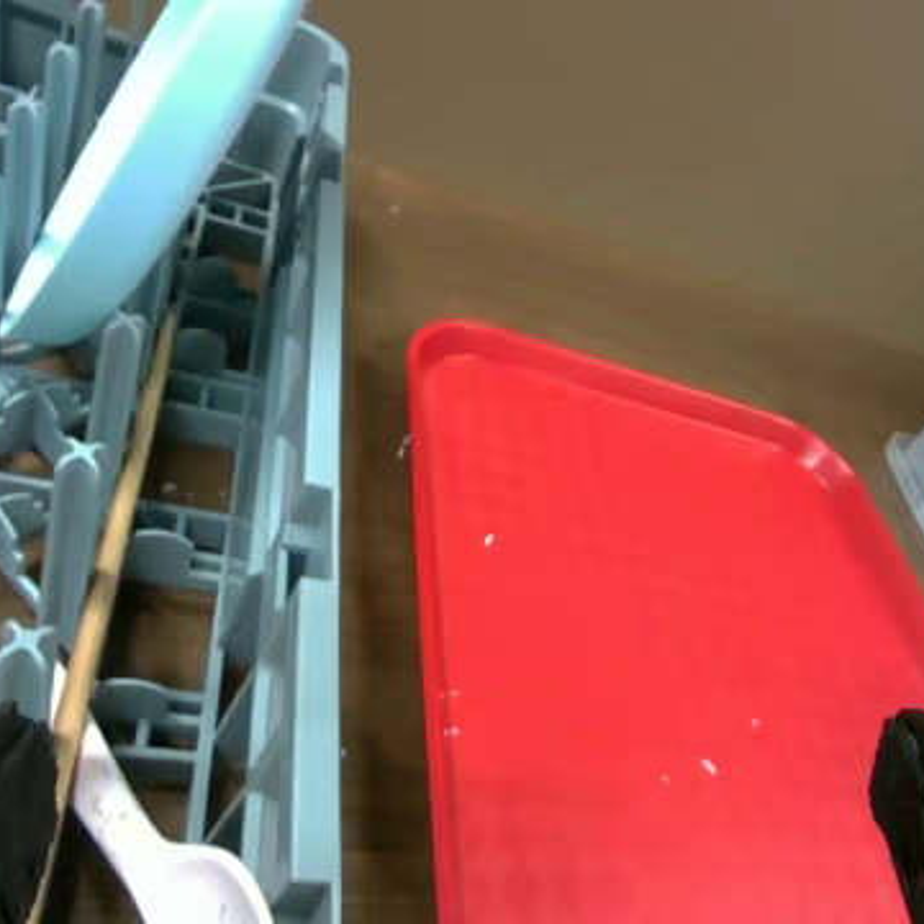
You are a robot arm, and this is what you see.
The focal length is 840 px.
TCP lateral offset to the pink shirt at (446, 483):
no pink shirt visible
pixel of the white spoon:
(168, 861)
